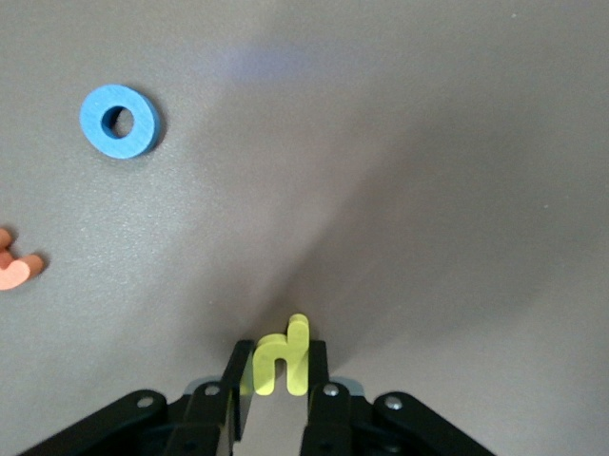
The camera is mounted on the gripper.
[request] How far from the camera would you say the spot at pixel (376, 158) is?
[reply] It's about 0.143 m away.
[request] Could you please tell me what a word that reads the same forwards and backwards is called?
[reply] A palindrome
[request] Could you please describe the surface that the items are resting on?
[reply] It is a smooth, plain grey surface with soft shadows across it.
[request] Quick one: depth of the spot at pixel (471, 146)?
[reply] Its depth is about 0.145 m.
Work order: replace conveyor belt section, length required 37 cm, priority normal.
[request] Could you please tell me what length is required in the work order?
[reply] 37 cm
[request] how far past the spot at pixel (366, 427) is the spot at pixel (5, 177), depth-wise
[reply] 0.029 m farther.
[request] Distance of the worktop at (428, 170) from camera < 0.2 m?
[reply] Yes
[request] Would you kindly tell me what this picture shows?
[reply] A black two-fingered gripper holds a yellow piece shaped like a lowercase letter above a grey surface, with a blue ring and part of an orange piece nearby.
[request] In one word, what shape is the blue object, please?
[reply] Ring
